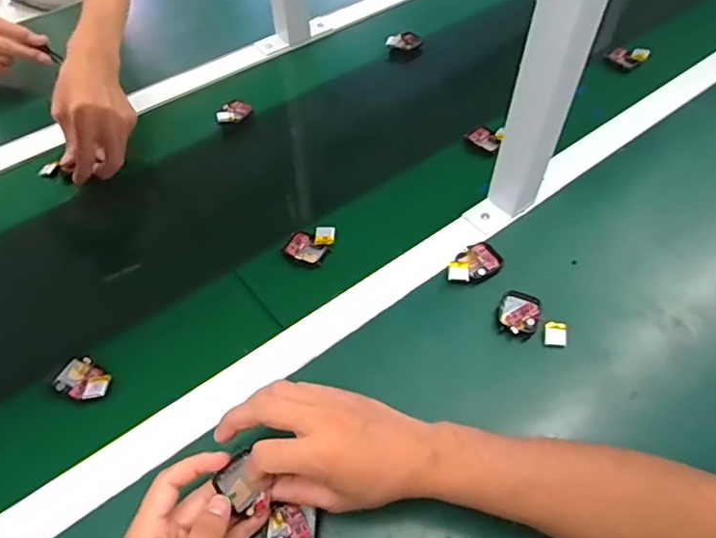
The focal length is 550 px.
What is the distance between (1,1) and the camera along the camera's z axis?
2.854ft

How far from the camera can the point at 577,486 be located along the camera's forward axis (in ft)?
1.214

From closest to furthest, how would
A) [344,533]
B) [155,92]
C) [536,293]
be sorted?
[344,533] → [536,293] → [155,92]

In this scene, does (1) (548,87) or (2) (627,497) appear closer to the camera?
(2) (627,497)

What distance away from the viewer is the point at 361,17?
797 mm

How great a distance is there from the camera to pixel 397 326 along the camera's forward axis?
1.701 ft

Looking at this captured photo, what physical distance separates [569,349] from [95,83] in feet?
1.889

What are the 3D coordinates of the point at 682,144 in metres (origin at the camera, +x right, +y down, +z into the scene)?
(0.388, -0.149, 0.647)

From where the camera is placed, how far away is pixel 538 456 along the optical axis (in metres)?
0.384

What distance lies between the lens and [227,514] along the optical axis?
382mm

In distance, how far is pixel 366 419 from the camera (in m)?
0.390

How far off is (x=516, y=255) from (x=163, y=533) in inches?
15.65

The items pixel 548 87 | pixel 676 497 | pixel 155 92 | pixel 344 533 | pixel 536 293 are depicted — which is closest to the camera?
pixel 676 497

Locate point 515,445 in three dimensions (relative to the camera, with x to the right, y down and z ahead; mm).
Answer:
(113, 127, 391)

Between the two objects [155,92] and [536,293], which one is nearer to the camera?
[536,293]

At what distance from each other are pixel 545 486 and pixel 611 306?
22.0 cm

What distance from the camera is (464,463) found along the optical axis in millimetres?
377

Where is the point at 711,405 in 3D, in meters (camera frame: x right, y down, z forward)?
(0.329, 0.127, 0.504)

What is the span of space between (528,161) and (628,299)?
16.6 centimetres

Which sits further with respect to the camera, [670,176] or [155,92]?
[155,92]

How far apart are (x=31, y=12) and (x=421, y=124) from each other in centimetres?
66.4

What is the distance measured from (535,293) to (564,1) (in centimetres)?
25.4

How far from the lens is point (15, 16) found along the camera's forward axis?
0.889m
